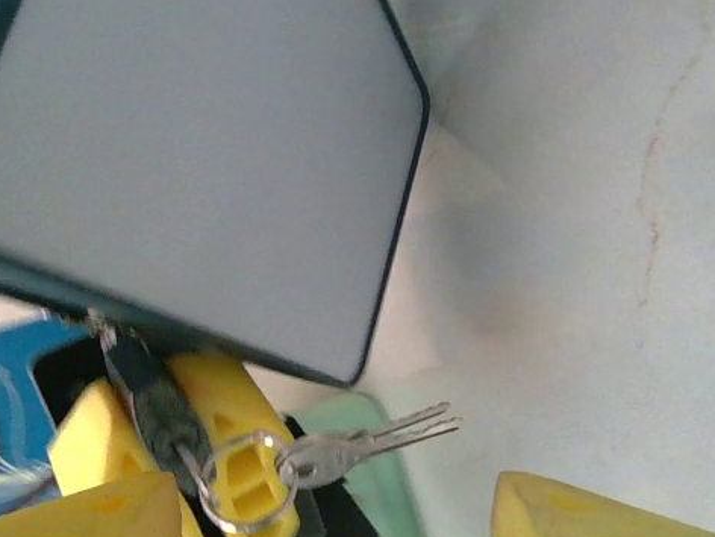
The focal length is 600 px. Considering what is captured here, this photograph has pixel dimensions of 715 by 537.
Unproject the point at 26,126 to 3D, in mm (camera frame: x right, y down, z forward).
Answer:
(-53, -23, 93)

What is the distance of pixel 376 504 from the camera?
483mm

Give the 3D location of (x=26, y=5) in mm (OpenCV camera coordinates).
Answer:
(-52, -41, 90)

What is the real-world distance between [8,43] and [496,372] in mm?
215

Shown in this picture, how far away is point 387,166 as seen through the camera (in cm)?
21.3

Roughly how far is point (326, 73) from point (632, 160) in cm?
8.3

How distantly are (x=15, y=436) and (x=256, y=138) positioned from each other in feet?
2.23

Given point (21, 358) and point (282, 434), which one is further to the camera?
point (21, 358)

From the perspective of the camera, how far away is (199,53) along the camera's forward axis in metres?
0.12

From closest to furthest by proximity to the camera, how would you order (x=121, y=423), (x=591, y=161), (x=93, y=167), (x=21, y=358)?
(x=93, y=167)
(x=121, y=423)
(x=591, y=161)
(x=21, y=358)

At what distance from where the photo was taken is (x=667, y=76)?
12.5 cm

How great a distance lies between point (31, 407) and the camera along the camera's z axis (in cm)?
67.2

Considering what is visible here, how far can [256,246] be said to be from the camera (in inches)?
5.99

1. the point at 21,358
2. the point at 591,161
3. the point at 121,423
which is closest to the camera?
the point at 121,423

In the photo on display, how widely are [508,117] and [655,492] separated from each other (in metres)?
0.12

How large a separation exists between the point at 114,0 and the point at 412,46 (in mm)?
166

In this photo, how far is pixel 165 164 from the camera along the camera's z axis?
12.1cm

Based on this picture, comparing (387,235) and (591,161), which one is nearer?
(591,161)

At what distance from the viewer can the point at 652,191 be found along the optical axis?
0.452 feet

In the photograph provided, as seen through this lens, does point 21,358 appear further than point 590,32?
Yes

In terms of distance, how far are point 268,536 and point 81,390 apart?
0.335 ft

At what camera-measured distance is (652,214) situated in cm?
14.0

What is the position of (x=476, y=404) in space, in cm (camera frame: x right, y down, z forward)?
(5.7, 6.6, 28.8)
